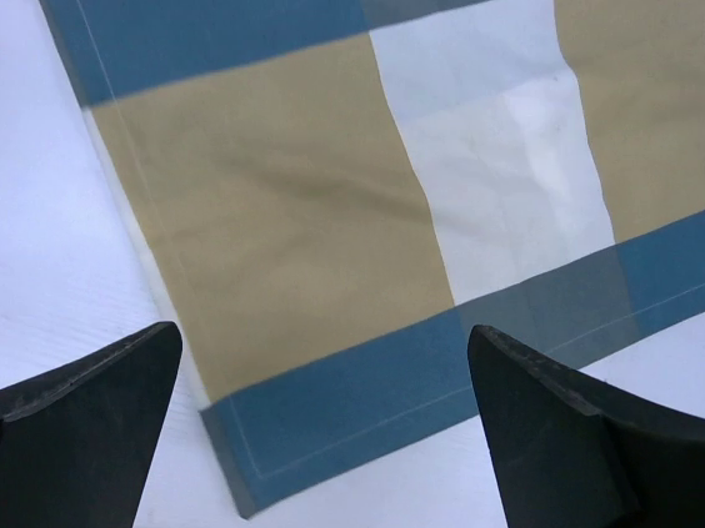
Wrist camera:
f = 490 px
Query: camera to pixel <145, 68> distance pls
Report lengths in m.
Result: 0.293
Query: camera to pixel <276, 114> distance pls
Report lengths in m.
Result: 0.311
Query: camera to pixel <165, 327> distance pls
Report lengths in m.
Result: 0.138
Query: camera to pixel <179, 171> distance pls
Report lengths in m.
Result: 0.300
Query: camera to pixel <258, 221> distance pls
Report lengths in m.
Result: 0.311
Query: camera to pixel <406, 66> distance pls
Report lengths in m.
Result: 0.323
